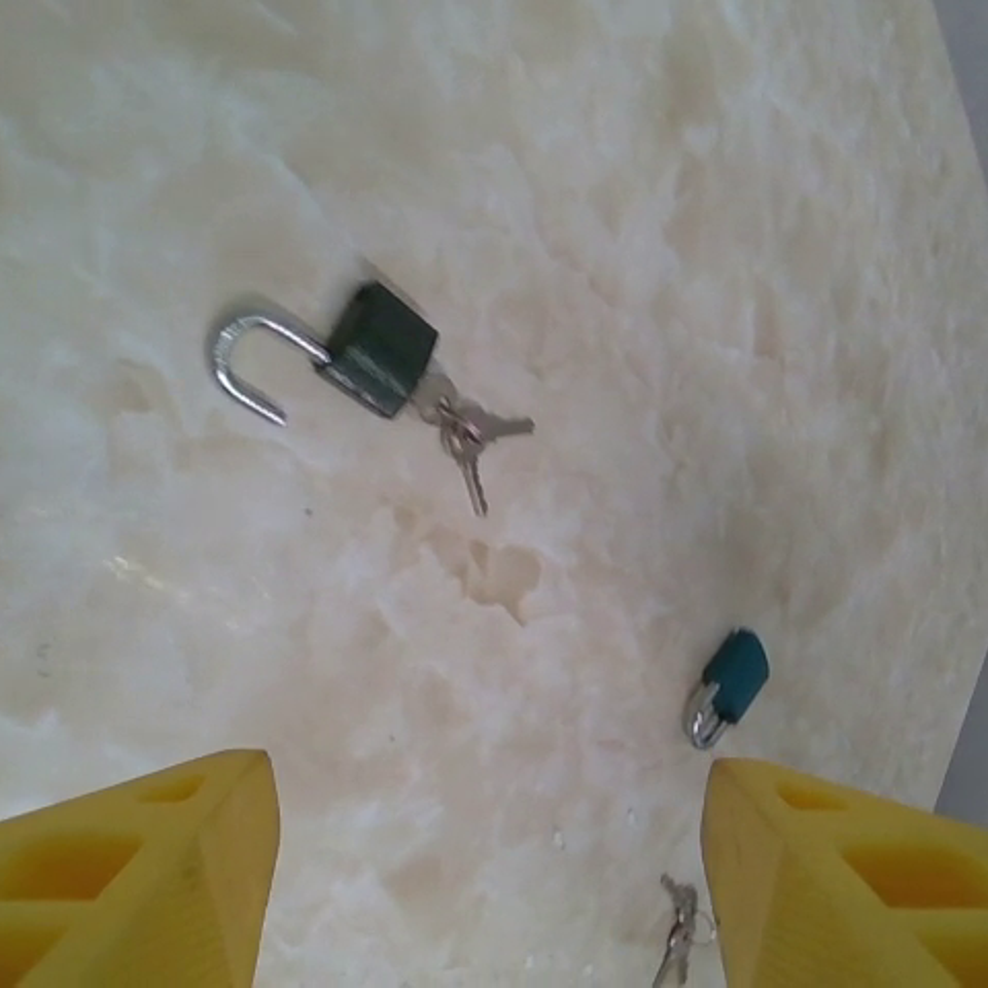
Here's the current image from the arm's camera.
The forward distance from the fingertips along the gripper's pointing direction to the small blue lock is 10.0 inches.
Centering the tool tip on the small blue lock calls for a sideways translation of 4.7 inches to the right.
